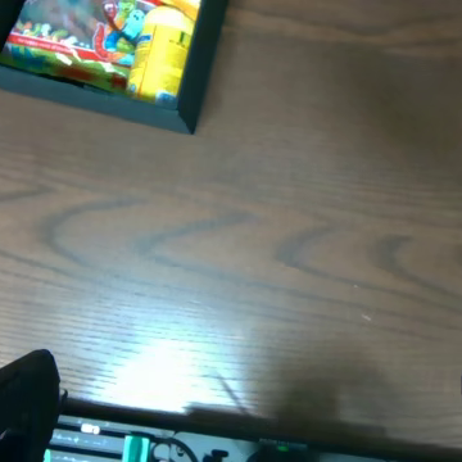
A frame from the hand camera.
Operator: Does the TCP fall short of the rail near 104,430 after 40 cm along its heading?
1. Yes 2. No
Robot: 2
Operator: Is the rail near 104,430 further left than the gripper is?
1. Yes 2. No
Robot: 1
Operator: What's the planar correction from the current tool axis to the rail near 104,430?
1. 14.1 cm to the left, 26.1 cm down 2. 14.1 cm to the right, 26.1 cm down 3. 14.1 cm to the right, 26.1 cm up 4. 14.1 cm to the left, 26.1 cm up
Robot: 1
